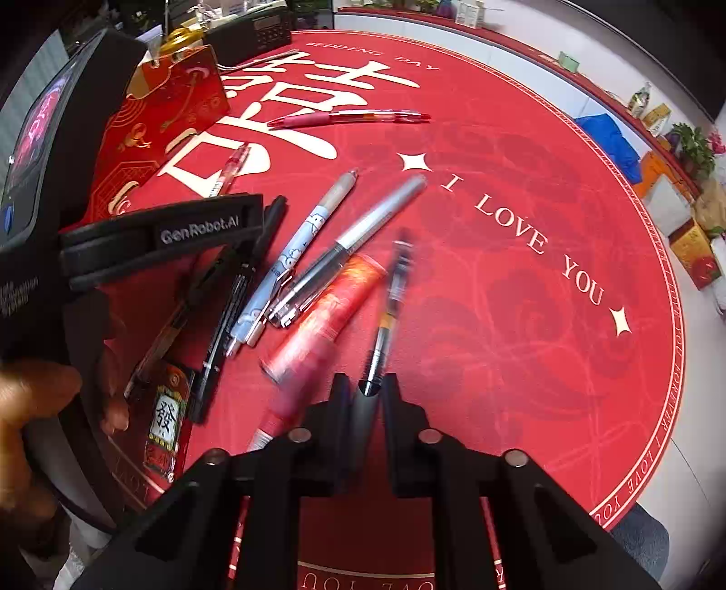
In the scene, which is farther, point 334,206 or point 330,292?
point 334,206

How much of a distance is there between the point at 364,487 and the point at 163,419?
109 millimetres

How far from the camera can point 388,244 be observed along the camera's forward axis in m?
0.156

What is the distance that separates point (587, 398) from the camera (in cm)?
12.4

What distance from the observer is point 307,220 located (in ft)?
0.499

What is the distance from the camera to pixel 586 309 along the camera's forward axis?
143 mm

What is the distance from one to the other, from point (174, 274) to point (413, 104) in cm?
25.5

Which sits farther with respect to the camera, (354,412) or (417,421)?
(354,412)

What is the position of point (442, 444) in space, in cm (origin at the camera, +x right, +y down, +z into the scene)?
(2.2, 3.9, 7.3)

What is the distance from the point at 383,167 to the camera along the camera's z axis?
7.07 inches

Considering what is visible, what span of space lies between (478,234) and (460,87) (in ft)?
0.765

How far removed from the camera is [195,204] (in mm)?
82

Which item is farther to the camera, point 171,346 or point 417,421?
point 171,346

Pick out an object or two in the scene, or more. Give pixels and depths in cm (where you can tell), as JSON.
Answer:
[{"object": "round red worktop", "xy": [522, 318], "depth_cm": 14.1}, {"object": "clear pen", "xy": [386, 318]}]

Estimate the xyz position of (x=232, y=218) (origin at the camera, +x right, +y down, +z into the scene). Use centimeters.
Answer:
(-5.5, -3.8, 10.1)

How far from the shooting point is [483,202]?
0.170m

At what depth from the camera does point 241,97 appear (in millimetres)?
234

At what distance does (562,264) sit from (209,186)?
26.5 centimetres
